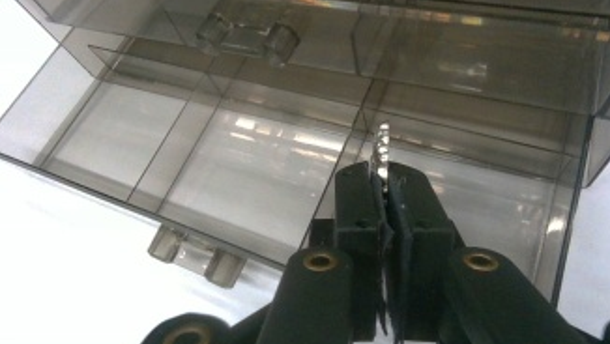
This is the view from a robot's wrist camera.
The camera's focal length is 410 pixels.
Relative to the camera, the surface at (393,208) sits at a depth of 8.7 cm.
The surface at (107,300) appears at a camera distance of 16.3 cm.
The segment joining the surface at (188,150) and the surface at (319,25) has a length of 9.3 cm.
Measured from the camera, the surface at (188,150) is 18.8 cm away.
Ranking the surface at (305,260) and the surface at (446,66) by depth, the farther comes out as the surface at (446,66).
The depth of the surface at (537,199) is 13.9 cm.
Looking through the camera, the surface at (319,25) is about 12.3 cm away.
